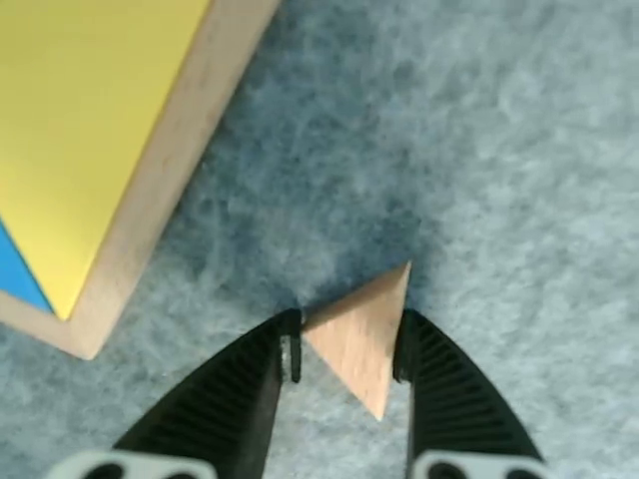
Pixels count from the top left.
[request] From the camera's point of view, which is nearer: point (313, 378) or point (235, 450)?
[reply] Point (235, 450)
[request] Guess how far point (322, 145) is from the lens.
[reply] 9.9 centimeters
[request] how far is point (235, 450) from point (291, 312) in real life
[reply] 4.0 centimeters
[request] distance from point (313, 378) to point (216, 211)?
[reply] 5.5 centimeters
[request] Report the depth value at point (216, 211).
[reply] 10.7 centimeters
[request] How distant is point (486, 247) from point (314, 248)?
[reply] 4.2 centimeters
